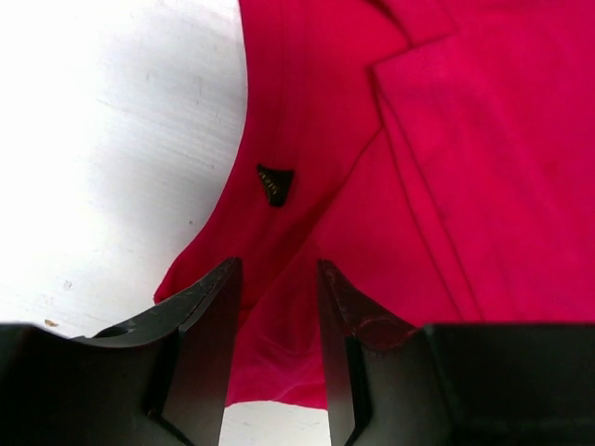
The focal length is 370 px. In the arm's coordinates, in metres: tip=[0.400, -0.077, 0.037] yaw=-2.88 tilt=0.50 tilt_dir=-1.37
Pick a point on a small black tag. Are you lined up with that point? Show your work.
Small black tag: pixel (275, 182)
Spot straight below the gripper: (277, 247)
Error right in the image ≈ -0.001 m
Error up in the image ≈ 0.032 m
Image right, in the arm's axes = (cos(yaw), sin(yaw)) = (cos(-2.88), sin(-2.88)) = (-0.966, -0.259)
Image up, in the arm's axes = (-sin(yaw), cos(yaw)) = (0.259, -0.966)
Move = error right * image right + error up * image up = -0.001 * (-0.966, -0.259) + 0.032 * (0.259, -0.966) = (0.009, -0.031) m
New position = tip + move = (0.400, -0.077) + (0.009, -0.031) = (0.409, -0.108) m
Distance to move = sqrt(0.009^2 + (-0.031)^2) = 0.032 m
Lined up (within 0.02 m)? 0.032 >= 0.02, so no
